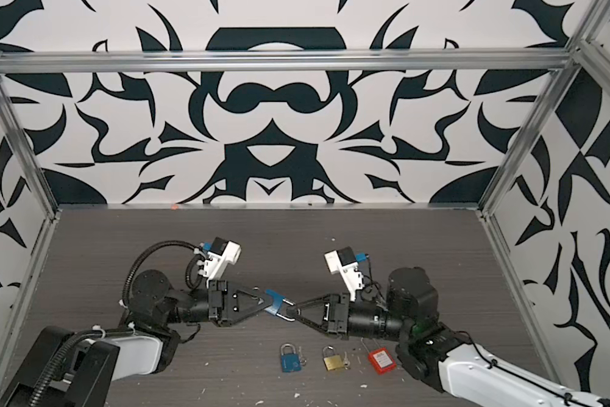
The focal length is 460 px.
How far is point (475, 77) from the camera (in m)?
1.007
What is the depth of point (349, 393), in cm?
92.1
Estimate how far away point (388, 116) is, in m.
1.089
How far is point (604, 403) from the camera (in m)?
0.474
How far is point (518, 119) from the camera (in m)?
1.088
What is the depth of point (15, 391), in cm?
50.0
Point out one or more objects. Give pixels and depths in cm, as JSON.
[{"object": "brass padlock", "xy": [332, 360], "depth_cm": 96.4}, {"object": "blue padlock", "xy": [291, 362], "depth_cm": 95.0}]
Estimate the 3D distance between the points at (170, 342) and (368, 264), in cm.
34.4
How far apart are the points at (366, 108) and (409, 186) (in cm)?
28.8
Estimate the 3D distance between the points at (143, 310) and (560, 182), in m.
0.931
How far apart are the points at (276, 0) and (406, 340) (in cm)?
66.8
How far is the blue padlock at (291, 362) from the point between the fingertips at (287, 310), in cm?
22.6
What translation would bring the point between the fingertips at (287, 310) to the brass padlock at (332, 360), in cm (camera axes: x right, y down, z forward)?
11.0, 12.9, 19.8
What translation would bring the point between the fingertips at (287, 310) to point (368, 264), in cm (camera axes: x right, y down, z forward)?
13.0, -7.6, -1.2
